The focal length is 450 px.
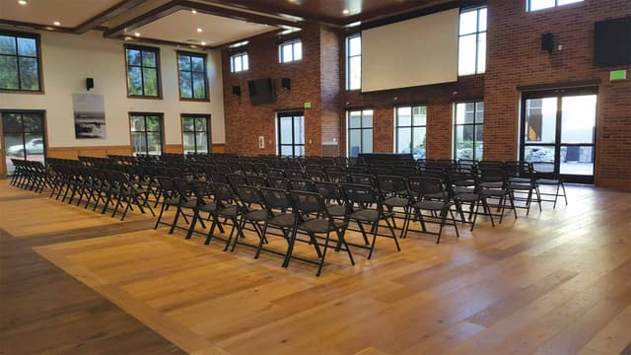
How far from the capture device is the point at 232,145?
1861 cm

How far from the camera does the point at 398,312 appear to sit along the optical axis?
3119 millimetres

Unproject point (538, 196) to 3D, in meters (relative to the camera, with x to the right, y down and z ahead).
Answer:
(3.60, 0.31, 7.21)

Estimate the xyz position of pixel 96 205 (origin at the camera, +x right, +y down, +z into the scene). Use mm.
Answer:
(-3807, 488, 7766)

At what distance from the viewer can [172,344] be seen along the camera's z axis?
2703 mm

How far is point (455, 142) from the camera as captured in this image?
1237 centimetres

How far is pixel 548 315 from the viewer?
9.90 feet

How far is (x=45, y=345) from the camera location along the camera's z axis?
8.87ft

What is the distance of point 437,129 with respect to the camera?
41.3 ft

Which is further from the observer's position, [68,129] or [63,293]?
[68,129]

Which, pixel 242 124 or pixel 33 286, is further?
pixel 242 124

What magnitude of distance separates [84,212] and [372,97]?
30.3 feet

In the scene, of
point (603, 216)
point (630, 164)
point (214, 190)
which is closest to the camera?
point (214, 190)

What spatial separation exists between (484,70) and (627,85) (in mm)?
3247

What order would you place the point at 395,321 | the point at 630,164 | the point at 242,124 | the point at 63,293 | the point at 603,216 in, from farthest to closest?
the point at 242,124 > the point at 630,164 > the point at 603,216 > the point at 63,293 > the point at 395,321

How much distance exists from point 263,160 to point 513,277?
6.55 meters

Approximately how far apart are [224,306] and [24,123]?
1455cm

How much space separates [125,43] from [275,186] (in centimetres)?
1339

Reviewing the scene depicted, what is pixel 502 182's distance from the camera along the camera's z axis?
7.13 meters

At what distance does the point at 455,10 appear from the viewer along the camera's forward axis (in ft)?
38.6

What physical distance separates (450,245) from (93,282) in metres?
3.58

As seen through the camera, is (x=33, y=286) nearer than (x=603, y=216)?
Yes

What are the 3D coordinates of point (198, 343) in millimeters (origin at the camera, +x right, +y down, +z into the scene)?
(-705, 1003, 2701)
